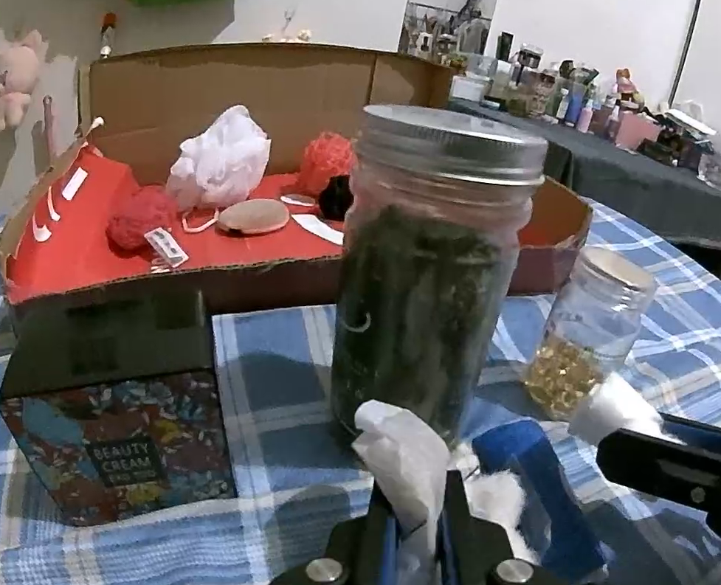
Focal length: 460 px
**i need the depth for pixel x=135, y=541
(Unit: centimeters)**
~12.1 cm

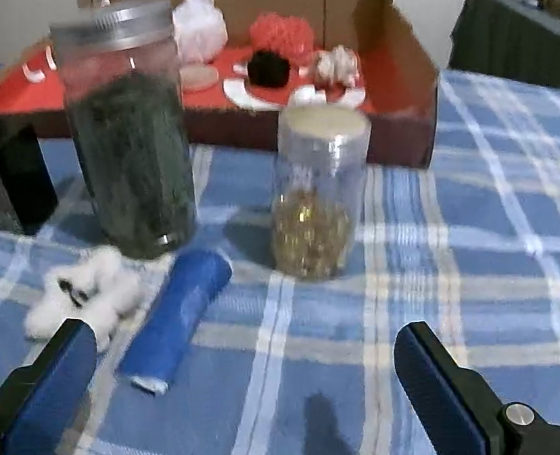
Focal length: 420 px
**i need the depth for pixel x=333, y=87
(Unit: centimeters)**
~39.2 cm

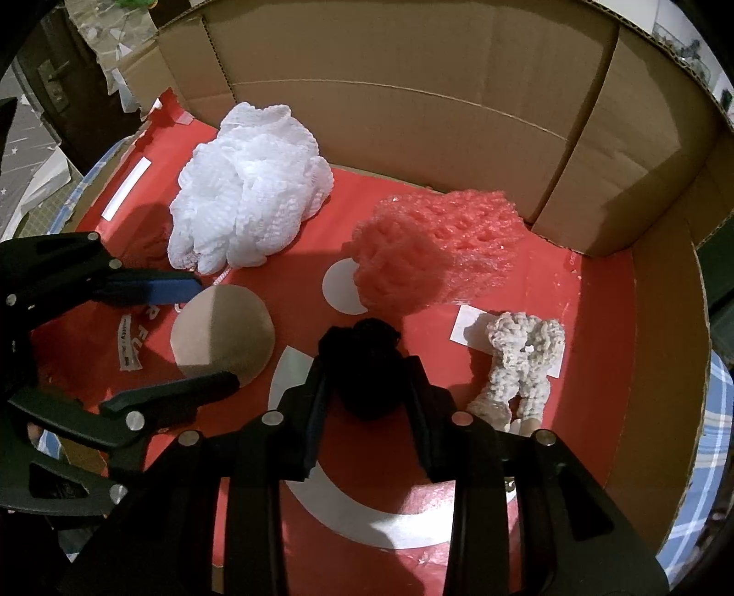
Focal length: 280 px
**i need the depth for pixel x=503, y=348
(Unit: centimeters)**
~10.4 cm

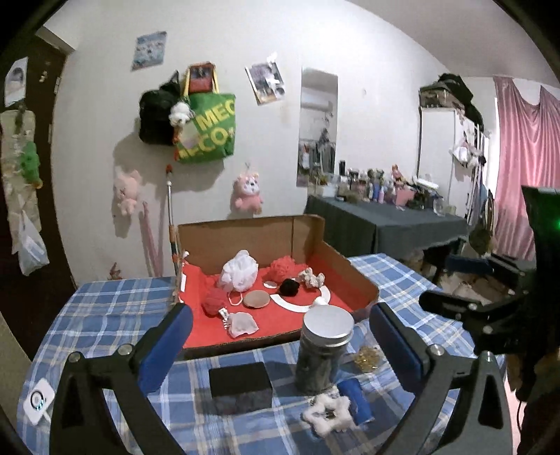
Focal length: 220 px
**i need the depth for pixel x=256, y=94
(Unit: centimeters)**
~109.1 cm

